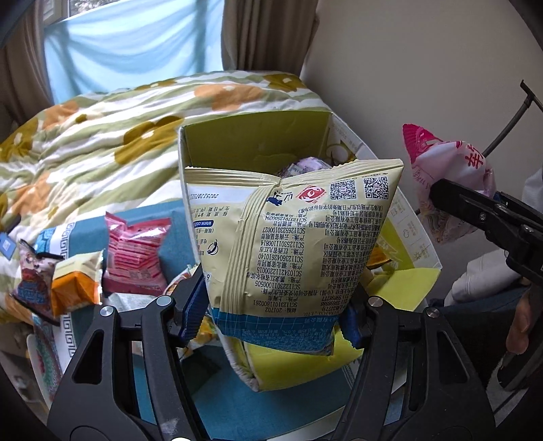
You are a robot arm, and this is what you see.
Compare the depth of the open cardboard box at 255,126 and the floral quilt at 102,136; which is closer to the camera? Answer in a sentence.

Comparing how far the open cardboard box at 255,126 and the floral quilt at 102,136 are from the camera, the nearer is the open cardboard box.

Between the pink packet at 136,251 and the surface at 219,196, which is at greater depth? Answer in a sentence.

Checking the pink packet at 136,251 against the surface at 219,196, the farther from the camera turns out to be the pink packet at 136,251.

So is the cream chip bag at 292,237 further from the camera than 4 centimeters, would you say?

yes

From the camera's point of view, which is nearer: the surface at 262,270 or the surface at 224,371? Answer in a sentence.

Depth-wise, of the surface at 262,270 and the surface at 224,371, the nearer is the surface at 262,270.

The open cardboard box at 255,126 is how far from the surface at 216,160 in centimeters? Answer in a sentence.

The surface at 216,160 and the open cardboard box at 255,126 are 7.7 centimeters apart.

